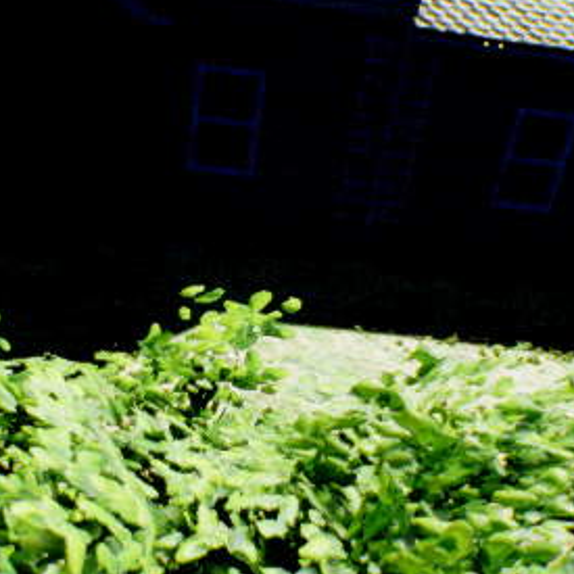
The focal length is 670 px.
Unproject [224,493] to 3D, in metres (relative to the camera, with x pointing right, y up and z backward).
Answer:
(-0.17, -0.56, -1.77)

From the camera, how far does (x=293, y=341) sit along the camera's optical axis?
7.82 meters

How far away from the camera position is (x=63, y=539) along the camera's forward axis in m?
1.61

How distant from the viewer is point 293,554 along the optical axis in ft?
6.32

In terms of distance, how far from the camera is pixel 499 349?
8.56 meters

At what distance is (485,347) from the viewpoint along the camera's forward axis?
864 cm

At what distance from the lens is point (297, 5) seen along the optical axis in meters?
9.79

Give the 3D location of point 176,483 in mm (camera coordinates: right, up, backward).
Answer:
(-326, -572, -1894)

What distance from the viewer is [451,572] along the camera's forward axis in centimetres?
139

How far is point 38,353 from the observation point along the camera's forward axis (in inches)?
254

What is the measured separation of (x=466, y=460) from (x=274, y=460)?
57 cm

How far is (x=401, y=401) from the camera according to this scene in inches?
77.2

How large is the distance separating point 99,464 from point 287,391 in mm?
1072

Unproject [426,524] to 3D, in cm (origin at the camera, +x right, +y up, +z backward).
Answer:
(35, -61, -171)
